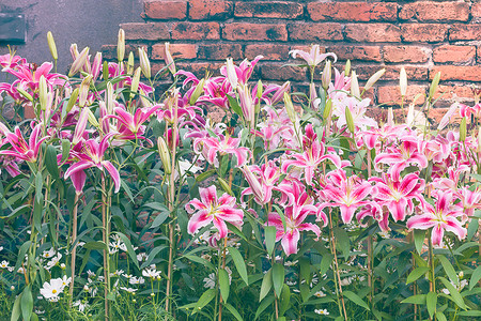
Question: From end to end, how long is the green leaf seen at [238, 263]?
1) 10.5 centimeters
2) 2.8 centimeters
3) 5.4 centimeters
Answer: 1) 10.5 centimeters

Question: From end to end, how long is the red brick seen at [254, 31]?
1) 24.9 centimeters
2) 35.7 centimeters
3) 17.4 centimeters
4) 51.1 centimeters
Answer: 1) 24.9 centimeters

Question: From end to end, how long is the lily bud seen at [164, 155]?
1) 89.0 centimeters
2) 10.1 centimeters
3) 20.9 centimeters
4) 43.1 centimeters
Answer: 2) 10.1 centimeters

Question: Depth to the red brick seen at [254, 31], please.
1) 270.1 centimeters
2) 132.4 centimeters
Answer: 1) 270.1 centimeters

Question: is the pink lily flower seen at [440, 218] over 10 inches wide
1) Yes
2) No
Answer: 2) No

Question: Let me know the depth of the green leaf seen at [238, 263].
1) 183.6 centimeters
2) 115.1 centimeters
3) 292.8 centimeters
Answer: 1) 183.6 centimeters

